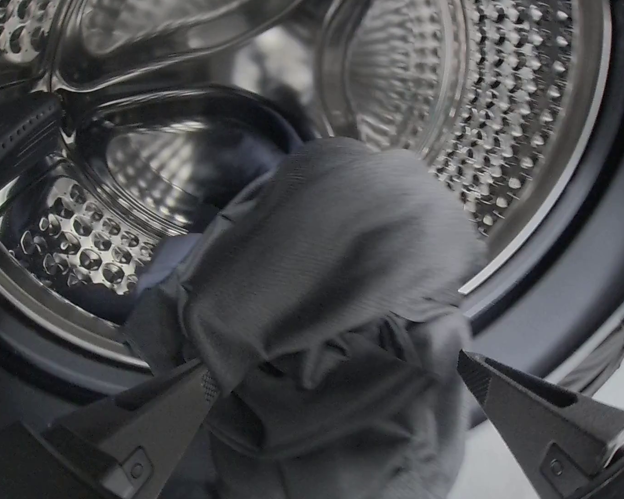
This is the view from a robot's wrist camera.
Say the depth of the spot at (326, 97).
21.7 cm
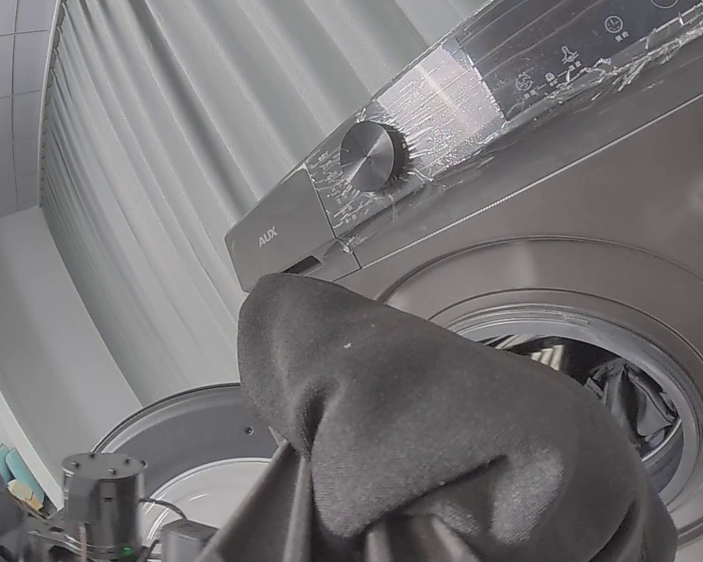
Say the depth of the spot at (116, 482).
19.7 cm
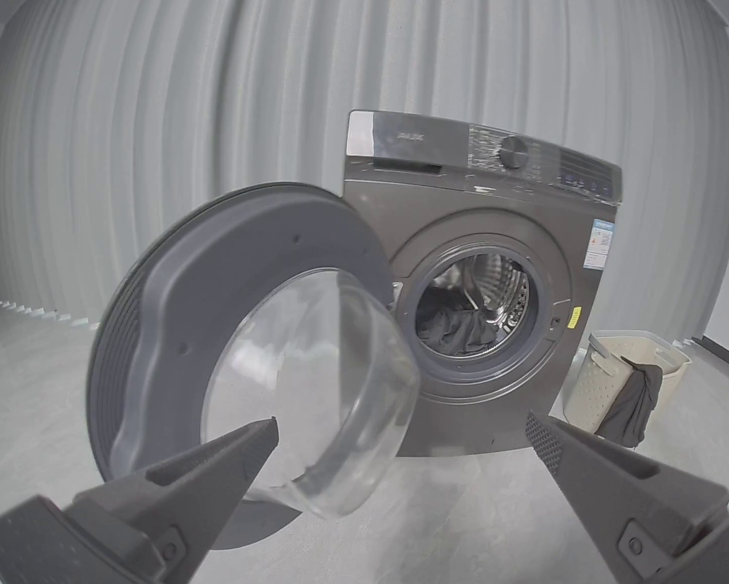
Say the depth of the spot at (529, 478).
57.9 cm
